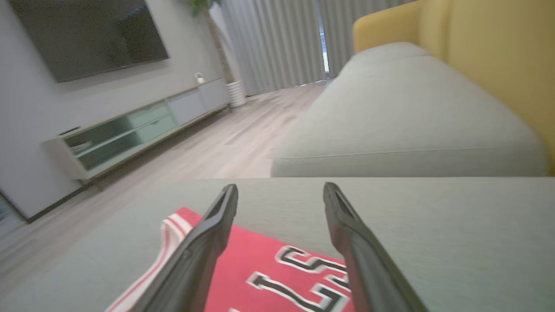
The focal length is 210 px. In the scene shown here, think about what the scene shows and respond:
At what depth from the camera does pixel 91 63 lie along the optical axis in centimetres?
185.7

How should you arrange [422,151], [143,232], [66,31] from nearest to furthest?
[143,232] < [422,151] < [66,31]

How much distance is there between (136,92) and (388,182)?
2.77 m

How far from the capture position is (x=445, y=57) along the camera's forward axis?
1129 millimetres

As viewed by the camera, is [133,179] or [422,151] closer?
[422,151]

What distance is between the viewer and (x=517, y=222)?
17.8 centimetres

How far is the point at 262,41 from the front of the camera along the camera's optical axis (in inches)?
137.80

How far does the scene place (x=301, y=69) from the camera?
3544 millimetres

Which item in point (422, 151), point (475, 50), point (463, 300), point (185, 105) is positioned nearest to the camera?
point (463, 300)

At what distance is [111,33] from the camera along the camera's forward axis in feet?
6.52

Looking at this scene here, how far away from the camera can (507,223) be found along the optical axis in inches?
7.04

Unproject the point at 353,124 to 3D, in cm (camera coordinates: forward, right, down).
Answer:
(52.3, 18.4, -12.0)

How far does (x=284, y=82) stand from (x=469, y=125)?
145.91 inches

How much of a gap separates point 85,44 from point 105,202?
1444mm

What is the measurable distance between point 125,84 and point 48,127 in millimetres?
808

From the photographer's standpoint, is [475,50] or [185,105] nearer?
[475,50]

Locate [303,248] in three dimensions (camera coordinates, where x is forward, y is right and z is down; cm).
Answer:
(21.5, 2.6, 7.5)

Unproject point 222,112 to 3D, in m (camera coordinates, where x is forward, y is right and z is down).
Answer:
(3.437, -0.890, -0.983)

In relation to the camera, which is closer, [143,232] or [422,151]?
[143,232]

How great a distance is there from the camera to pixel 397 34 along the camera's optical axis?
206.8 centimetres

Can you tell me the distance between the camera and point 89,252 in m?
0.34

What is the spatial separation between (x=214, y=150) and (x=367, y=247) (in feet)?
6.22

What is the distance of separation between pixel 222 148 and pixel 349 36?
2.63 metres
